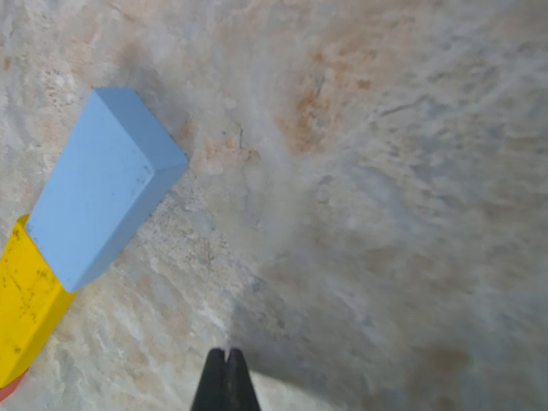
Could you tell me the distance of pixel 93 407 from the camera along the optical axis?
14.2 centimetres

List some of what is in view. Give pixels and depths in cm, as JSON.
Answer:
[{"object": "yellow bar", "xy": [19, 300], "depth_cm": 11.7}, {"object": "light blue block", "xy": [108, 183], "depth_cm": 8.7}]

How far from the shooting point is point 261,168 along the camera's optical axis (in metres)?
0.09

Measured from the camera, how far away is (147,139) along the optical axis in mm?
85

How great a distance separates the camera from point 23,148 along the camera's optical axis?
11.7 cm

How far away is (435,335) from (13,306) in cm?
14.6

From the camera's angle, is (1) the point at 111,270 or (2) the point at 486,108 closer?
(2) the point at 486,108

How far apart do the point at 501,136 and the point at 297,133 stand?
3.9 cm

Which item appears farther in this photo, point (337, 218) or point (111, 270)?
point (111, 270)

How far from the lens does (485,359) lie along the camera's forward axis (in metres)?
0.08

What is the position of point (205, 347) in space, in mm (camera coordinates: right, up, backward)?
(-23, -44, -108)

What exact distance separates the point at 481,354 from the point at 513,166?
3.8cm

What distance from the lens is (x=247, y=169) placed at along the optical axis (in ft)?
0.28

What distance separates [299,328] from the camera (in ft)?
0.31

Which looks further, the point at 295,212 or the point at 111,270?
the point at 111,270

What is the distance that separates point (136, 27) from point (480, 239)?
99 millimetres

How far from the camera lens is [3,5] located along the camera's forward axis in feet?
0.34

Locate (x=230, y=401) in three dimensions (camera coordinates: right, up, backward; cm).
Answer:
(-1.1, -4.2, -7.8)
